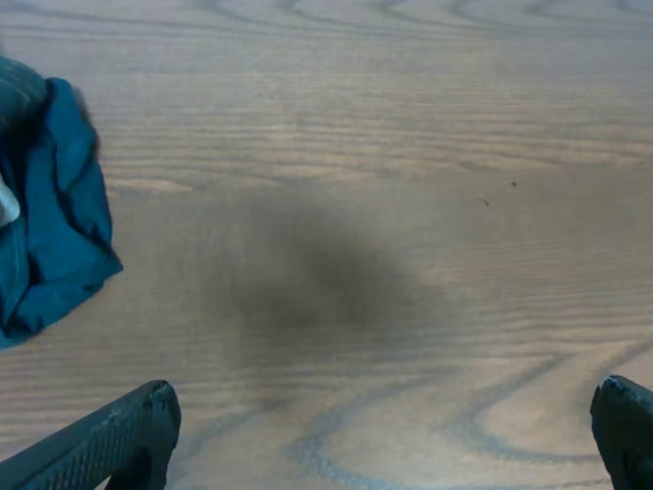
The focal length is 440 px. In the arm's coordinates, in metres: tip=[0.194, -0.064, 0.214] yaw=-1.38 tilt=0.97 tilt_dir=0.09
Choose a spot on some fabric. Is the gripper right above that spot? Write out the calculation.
Fabric: at (49, 260)
Where the gripper would land: (335, 462)
Offset right in the image ≈ -0.205 m
Offset up in the image ≈ 0.119 m
Image right, in the arm's axes = (cos(yaw), sin(yaw)) = (cos(-1.38), sin(-1.38)) = (0.190, -0.982)
Image up, in the arm's axes = (-sin(yaw), cos(yaw)) = (0.982, 0.190)
Move = offset right · image right + offset up · image up = -0.205 · (0.190, -0.982) + 0.119 · (0.982, 0.190) = (0.078, 0.224) m
Target = tip + move = (0.194, -0.064) + (0.078, 0.224) = (0.272, 0.160) m
Distance to move = √(0.078² + 0.224²) = 0.237 m
Lined up (within 0.02 m)? 0.237 ≥ 0.02, so no
